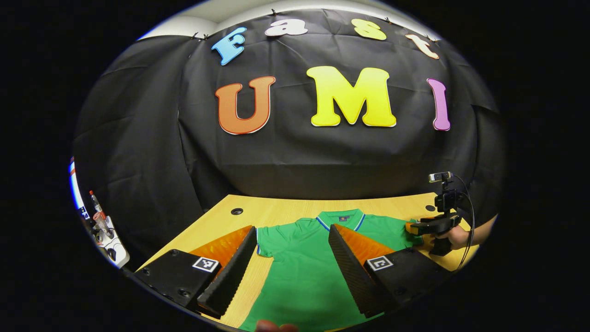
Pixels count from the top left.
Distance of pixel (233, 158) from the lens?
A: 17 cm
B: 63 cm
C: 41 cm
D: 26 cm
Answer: B
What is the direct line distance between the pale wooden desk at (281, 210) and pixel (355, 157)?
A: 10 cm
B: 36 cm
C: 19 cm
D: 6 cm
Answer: B
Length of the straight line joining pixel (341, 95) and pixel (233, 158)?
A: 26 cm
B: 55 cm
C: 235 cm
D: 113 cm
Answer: B
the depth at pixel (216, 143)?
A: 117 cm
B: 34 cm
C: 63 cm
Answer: C
